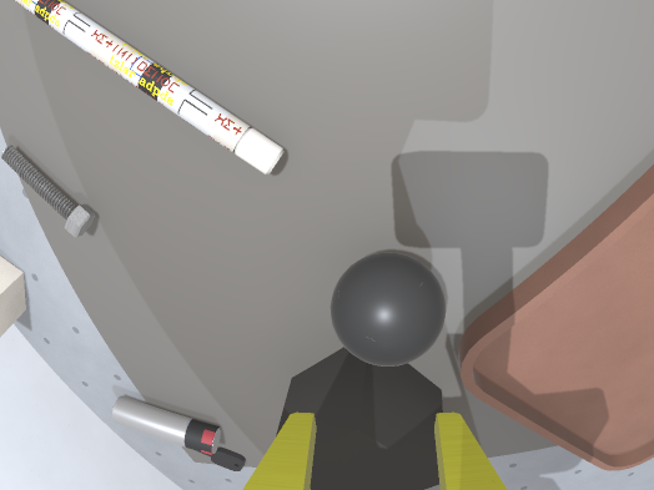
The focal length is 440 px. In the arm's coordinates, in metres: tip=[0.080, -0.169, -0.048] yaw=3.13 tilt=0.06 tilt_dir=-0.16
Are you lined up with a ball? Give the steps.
Ball: at (388, 309)
Spot straight below the gripper: (382, 317)
Gap right in the picture ≈ 0.002 m
Gap up in the picture ≈ 0.002 m
Picture right, in the arm's axes = (cos(yaw), sin(yaw)) = (cos(3.13), sin(3.13)) = (-1.000, 0.012)
Picture up, in the arm's axes = (-sin(yaw), cos(yaw)) = (-0.012, -1.000)
Move = gap right × picture right + gap up × picture up = 0.002 × (-1.000, 0.012) + 0.002 × (-0.012, -1.000) = (-0.002, -0.002) m
New position = tip + move = (0.080, -0.169) + (-0.002, -0.002) = (0.078, -0.171) m
Distance to move = √((-0.002)² + (-0.002)²) = 0.003 m
Lined up (within 0.02 m)? 0.003 < 0.02, so yes
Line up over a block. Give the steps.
Block: at (367, 428)
Spot straight below the gripper: (382, 317)
Gap right in the picture ≈ -0.004 m
Gap up in the picture ≈ -0.043 m
Picture right, in the arm's axes = (cos(yaw), sin(yaw)) = (cos(3.13), sin(3.13)) = (-1.000, 0.012)
Picture up, in the arm's axes = (-sin(yaw), cos(yaw)) = (-0.012, -1.000)
Move = gap right × picture right + gap up × picture up = -0.004 × (-1.000, 0.012) + (-0.043) × (-0.012, -1.000) = (0.005, 0.043) m
New position = tip + move = (0.080, -0.169) + (0.005, 0.043) = (0.085, -0.126) m
Distance to move = √(0.005² + 0.043²) = 0.043 m
Lined up before the move (within 0.02 m)? 0.043 ≥ 0.02, so no
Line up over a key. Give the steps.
Key: at (227, 459)
Spot straight below the gripper: (382, 317)
Gap right in the picture ≈ -0.097 m
Gap up in the picture ≈ -0.161 m
Picture right, in the arm's axes = (cos(yaw), sin(yaw)) = (cos(3.13), sin(3.13)) = (-1.000, 0.012)
Picture up, in the arm's axes = (-sin(yaw), cos(yaw)) = (-0.012, -1.000)
Move = gap right × picture right + gap up × picture up = -0.097 × (-1.000, 0.012) + (-0.161) × (-0.012, -1.000) = (0.099, 0.160) m
New position = tip + move = (0.080, -0.169) + (0.099, 0.160) = (0.179, -0.009) m
Distance to move = √(0.099² + 0.160²) = 0.188 m
Lined up before the move (within 0.02 m)? 0.188 ≥ 0.02, so no
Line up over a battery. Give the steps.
Battery: at (166, 425)
Spot straight below the gripper: (382, 317)
Gap right in the picture ≈ -0.122 m
Gap up in the picture ≈ -0.117 m
Picture right, in the arm's axes = (cos(yaw), sin(yaw)) = (cos(3.13), sin(3.13)) = (-1.000, 0.012)
Picture up, in the arm's axes = (-sin(yaw), cos(yaw)) = (-0.012, -1.000)
Move = gap right × picture right + gap up × picture up = -0.122 × (-1.000, 0.012) + (-0.117) × (-0.012, -1.000) = (0.123, 0.116) m
New position = tip + move = (0.080, -0.169) + (0.123, 0.116) = (0.203, -0.053) m
Distance to move = √(0.123² + 0.116²) = 0.169 m
Lined up before the move (within 0.02 m)? 0.169 ≥ 0.02, so no
